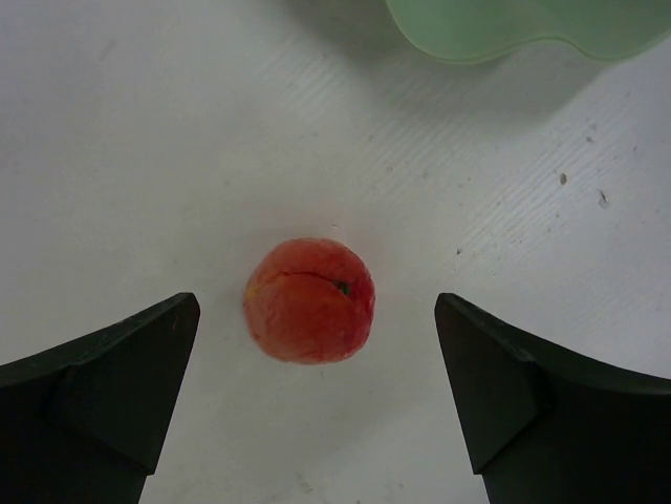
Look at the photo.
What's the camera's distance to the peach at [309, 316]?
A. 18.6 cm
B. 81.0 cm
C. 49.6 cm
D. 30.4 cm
A. 18.6 cm
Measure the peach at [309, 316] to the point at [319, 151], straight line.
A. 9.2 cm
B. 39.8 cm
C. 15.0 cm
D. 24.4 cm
A. 9.2 cm
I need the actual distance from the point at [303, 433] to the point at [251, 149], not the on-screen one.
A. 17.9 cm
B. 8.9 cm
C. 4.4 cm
A. 17.9 cm
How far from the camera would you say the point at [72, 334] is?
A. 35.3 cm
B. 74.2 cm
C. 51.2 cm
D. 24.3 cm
D. 24.3 cm
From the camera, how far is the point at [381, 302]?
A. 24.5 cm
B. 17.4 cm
A. 24.5 cm
